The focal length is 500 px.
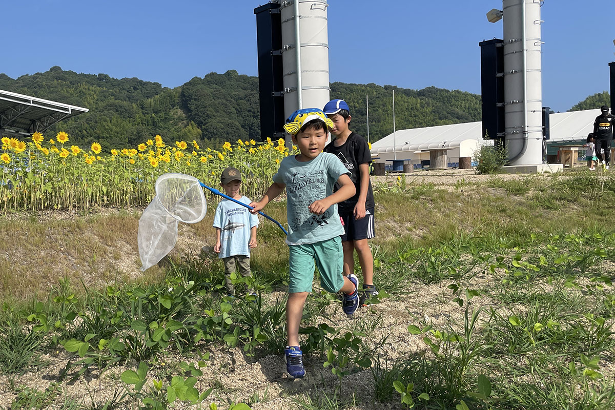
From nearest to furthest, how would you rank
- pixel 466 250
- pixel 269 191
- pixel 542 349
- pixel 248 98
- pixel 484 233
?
pixel 542 349 → pixel 269 191 → pixel 466 250 → pixel 484 233 → pixel 248 98

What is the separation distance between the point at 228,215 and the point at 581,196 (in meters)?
6.71

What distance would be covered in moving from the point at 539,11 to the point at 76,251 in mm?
14427

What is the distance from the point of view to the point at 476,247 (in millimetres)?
5246

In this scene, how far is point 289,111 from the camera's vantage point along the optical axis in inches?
414

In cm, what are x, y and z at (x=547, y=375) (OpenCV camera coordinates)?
(113, 81, 235)

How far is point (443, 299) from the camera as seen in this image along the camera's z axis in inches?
143

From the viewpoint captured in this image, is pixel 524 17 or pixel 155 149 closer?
pixel 155 149

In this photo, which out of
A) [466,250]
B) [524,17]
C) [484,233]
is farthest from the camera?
[524,17]

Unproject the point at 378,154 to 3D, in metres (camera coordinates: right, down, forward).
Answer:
(5.75, -4.09, 40.16)

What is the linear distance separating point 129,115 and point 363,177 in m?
47.5

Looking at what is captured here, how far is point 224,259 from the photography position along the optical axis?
4316mm

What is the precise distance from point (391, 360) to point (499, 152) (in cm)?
1294

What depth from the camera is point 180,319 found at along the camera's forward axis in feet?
10.2

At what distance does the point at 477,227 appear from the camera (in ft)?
21.2

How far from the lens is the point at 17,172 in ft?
20.2

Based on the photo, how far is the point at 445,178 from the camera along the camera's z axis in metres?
12.0

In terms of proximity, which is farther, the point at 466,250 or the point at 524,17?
the point at 524,17

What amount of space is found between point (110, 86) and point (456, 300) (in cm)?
8398

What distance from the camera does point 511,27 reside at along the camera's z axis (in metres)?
14.6

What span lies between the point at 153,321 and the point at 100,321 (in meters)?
0.34

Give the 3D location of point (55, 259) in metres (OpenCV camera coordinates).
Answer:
(-2.53, 0.54, 4.97)
